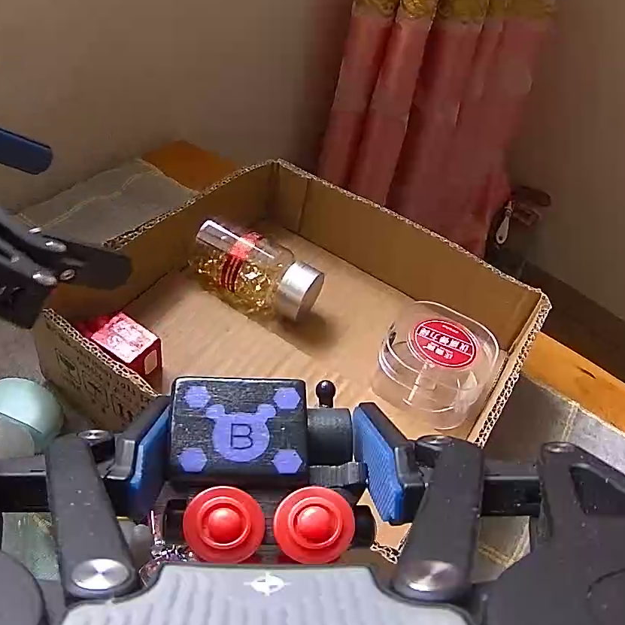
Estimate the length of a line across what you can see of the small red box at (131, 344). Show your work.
True span ≈ 5.4 cm
Opposite edges: (95, 319), (162, 365)
Span in the image = √((162 - 95)² + (365 - 319)²) = 81 px
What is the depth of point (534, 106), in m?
1.199
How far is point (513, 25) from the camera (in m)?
0.845
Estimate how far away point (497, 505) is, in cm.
8.7
